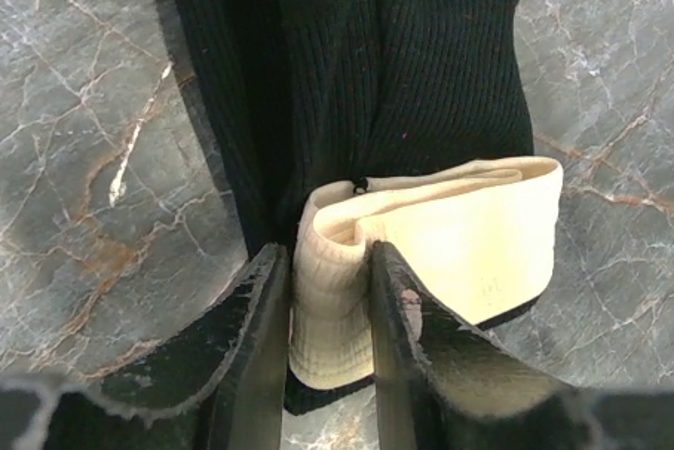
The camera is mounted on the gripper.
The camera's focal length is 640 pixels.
Say how far the tool tip is from the beige waistband located at 455,236. -> about 3.0 centimetres
